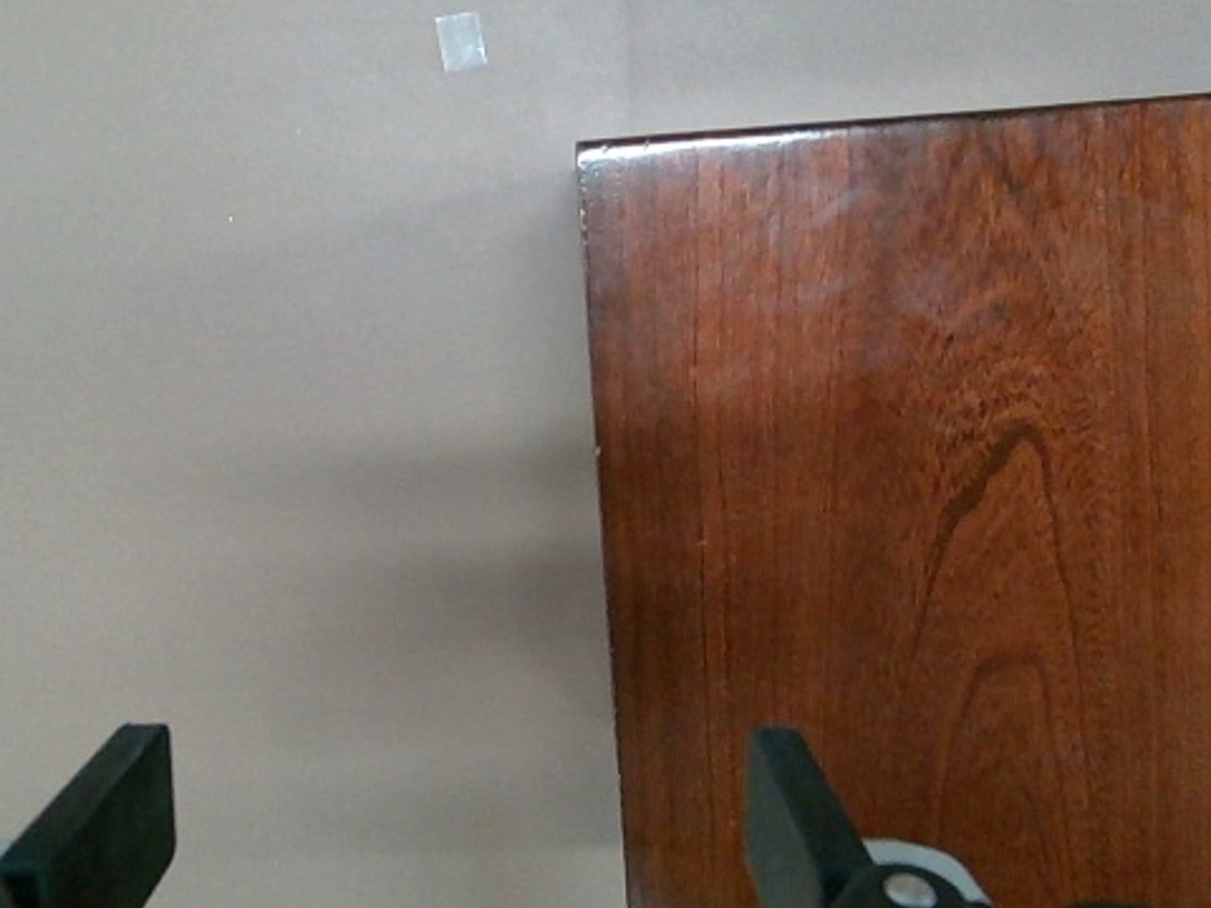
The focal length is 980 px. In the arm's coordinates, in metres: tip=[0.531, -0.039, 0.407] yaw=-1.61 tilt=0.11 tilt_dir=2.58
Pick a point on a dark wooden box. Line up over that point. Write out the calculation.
Dark wooden box: pixel (954, 523)
Spot straight below the gripper: (545, 355)
Offset right in the image ~ 0.160 m
Offset up in the image ~ -0.032 m
Image right, in the arm's axes = (cos(yaw), sin(yaw)) = (cos(-1.61), sin(-1.61)) = (-0.039, -0.999)
Image up, in the arm's axes = (-sin(yaw), cos(yaw)) = (0.999, -0.039)
Move = offset right * image right + offset up * image up = 0.160 * (-0.039, -0.999) + (-0.032) * (0.999, -0.039) = (-0.038, -0.159) m
New position = tip + move = (0.531, -0.039) + (-0.038, -0.159) = (0.493, -0.198) m
Length of the move = sqrt((-0.038)**2 + (-0.159)**2) = 0.163 m
Lined up to begin with (within 0.02 m)? 0.163 >= 0.02, so no
